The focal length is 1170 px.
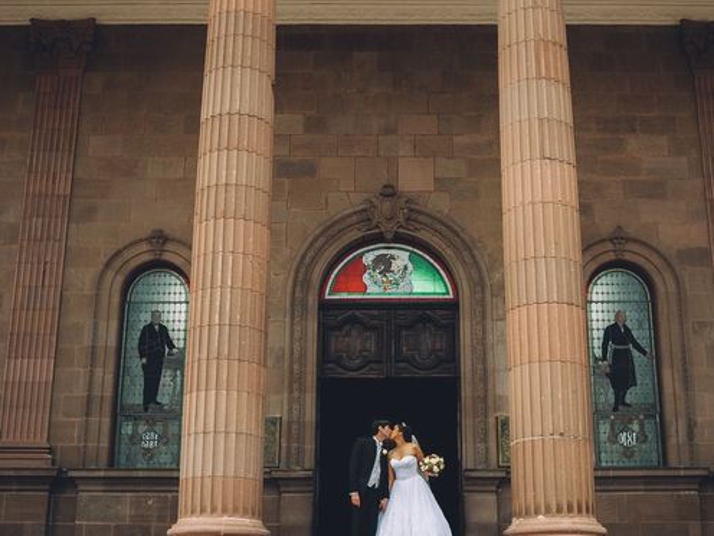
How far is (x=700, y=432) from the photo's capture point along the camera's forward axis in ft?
71.4

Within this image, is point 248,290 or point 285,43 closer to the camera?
point 248,290

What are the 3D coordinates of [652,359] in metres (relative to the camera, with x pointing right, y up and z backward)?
(5.75, -1.78, -22.66)

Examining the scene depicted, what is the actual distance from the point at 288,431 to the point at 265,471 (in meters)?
0.88

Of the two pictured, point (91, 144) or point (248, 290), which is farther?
point (91, 144)

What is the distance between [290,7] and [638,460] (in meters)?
11.5

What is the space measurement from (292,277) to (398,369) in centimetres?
271

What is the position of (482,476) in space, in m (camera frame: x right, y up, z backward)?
(2.27, -3.75, -21.11)

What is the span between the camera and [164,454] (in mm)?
22296

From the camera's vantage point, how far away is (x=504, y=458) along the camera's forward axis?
21.2 m

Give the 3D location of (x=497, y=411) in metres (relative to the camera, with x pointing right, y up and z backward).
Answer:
(2.60, -2.66, -21.69)

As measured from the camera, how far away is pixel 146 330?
2302cm

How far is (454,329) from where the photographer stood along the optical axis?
902 inches

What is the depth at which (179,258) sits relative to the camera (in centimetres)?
2305

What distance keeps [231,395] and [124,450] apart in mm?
7177

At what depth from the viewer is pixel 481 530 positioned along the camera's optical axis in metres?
21.0

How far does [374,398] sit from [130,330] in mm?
5034

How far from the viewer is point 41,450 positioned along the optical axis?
2152cm

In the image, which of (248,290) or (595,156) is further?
(595,156)

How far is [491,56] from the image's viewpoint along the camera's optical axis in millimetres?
24122

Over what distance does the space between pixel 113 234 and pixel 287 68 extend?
4.93 meters
